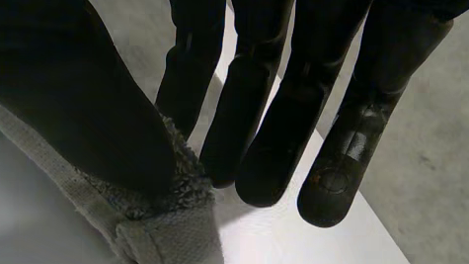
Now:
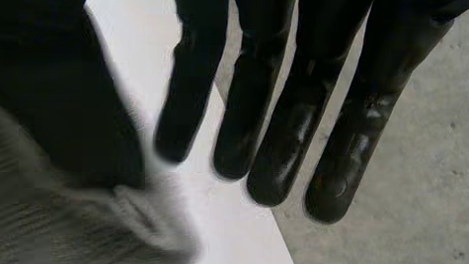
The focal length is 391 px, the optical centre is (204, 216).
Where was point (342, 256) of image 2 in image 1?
[461, 259]
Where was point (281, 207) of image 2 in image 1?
[394, 223]
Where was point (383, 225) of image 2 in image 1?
out of view
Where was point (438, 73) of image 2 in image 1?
out of view
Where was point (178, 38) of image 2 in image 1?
hidden
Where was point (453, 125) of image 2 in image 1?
out of view
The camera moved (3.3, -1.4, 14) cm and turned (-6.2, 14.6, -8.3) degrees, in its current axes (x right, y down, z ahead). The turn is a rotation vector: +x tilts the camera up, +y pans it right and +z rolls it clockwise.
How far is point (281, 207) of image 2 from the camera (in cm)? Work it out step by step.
Same point in image 1: (394, 223)
Lens distortion: small
Without the rotation = (394, 223) rotated by (6.2, -14.6, 8.3) degrees = (283, 200)
Parallax in y = 200 - 207 = -7 px, too small to triangulate
Estimated depth ~ 56.1 cm
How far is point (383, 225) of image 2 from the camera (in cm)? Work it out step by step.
Same point in image 1: out of view, so can't triangulate
Estimated depth ~ 52.2 cm
